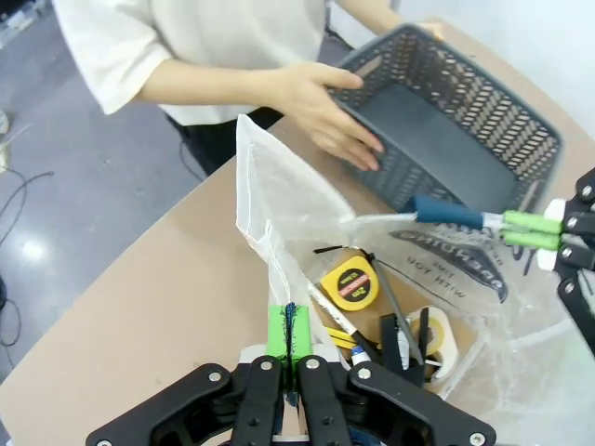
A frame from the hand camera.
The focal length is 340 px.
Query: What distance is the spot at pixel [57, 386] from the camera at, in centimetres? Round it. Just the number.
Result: 37
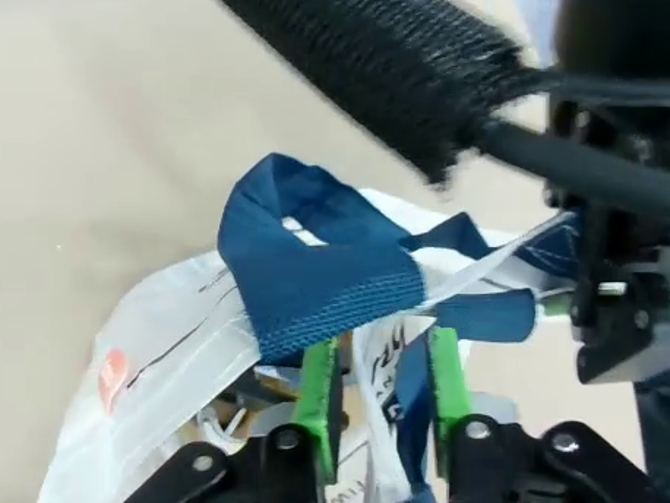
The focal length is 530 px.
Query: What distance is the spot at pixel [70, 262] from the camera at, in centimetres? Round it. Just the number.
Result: 35
